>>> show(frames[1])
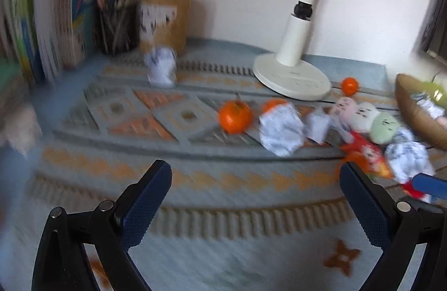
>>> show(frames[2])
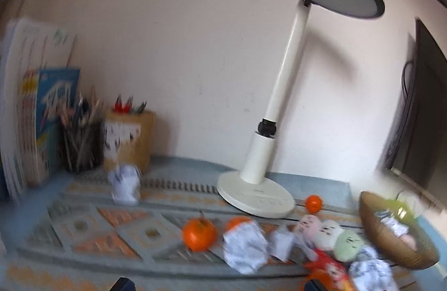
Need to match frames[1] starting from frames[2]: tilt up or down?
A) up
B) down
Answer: B
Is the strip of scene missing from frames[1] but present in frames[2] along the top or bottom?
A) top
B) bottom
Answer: A
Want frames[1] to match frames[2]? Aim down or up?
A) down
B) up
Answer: B
